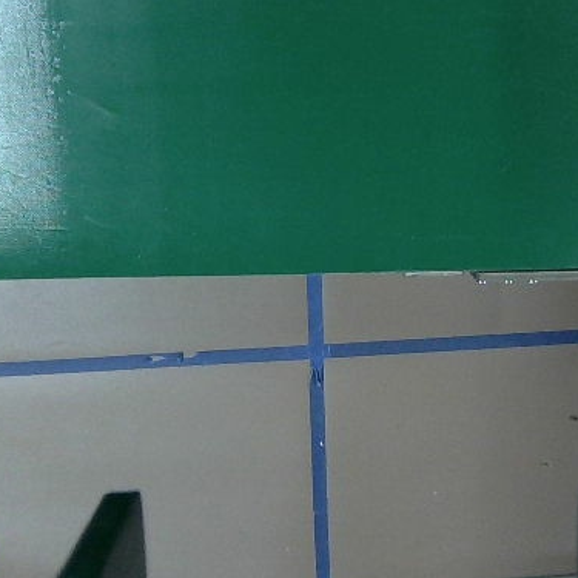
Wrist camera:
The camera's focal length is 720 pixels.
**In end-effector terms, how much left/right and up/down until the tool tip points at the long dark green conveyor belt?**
left 5.3 cm, then up 9.4 cm

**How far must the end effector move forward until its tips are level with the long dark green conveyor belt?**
around 21.9 cm

